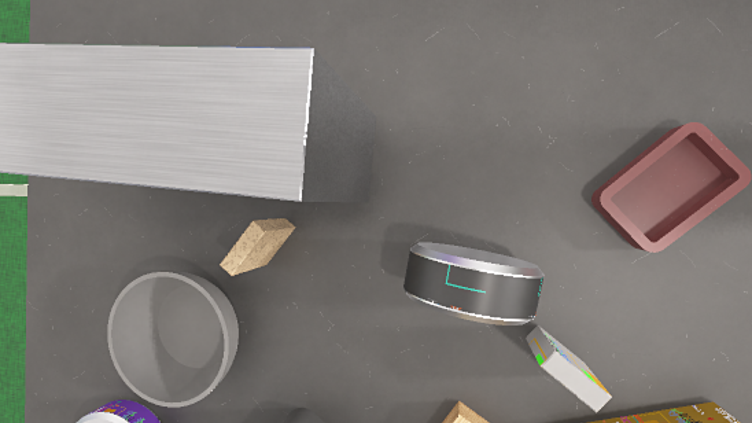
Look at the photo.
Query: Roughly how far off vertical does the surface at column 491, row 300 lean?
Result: 75°.
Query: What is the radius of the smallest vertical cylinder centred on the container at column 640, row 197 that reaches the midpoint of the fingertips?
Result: 6 inches.
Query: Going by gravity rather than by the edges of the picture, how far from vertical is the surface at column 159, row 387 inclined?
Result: 11°.
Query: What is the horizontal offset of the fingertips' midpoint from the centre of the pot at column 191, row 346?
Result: 8 inches.
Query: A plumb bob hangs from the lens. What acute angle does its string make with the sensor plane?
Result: 81°.
